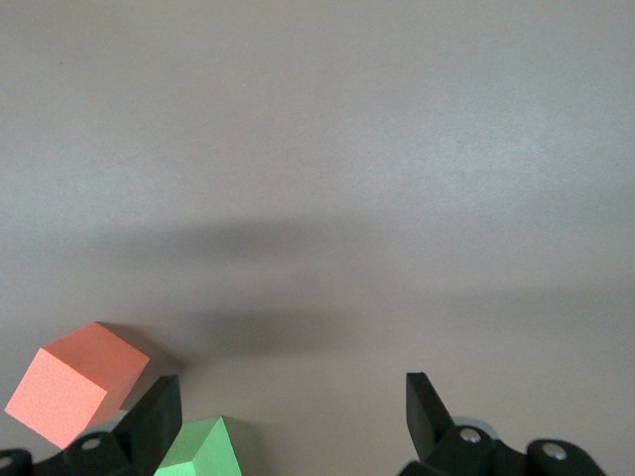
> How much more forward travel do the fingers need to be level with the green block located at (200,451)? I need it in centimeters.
It's 11.6 cm.
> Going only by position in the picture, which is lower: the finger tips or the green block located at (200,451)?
The green block located at (200,451) is lower in the picture.
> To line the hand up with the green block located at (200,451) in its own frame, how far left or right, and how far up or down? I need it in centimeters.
The in-plane displacement from the gripper axis to the green block located at (200,451) amounts to 7.9 cm left and 11.7 cm down.
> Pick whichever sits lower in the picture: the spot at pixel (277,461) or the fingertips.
In the picture, the spot at pixel (277,461) appears lower than the fingertips.
